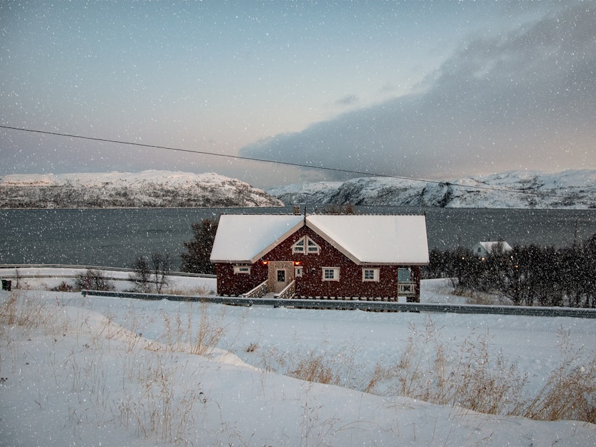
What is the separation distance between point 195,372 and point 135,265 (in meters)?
49.0

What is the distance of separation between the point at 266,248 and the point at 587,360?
17.8m

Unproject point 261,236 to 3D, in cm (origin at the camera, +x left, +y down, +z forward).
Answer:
(266, 95, 2553)

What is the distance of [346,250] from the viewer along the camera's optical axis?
904 inches

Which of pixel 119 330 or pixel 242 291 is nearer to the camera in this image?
pixel 119 330

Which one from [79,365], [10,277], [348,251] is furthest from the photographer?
[10,277]

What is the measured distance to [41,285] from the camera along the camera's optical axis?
34.5 metres

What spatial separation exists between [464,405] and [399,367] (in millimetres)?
2660

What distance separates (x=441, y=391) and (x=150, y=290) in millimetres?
35769

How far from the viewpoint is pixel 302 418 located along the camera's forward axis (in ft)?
12.4

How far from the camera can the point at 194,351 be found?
643 centimetres

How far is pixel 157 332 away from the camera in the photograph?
955 cm

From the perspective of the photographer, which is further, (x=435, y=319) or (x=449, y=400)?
(x=435, y=319)

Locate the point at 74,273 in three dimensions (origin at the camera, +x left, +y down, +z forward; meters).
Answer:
(26.21, 5.87, 42.10)

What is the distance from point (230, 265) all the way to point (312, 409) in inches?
847

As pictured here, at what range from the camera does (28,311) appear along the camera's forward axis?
7620mm

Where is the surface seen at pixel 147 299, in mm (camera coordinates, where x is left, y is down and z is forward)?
(7390, 3768, 17448)

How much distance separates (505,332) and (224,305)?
11399 millimetres

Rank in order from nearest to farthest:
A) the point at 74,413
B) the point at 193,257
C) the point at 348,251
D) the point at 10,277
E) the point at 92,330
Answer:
the point at 74,413 → the point at 92,330 → the point at 348,251 → the point at 10,277 → the point at 193,257

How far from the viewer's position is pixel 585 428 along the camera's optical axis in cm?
390

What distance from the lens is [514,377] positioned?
739 centimetres

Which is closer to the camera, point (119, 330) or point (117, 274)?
point (119, 330)

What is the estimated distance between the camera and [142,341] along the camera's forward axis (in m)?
6.76
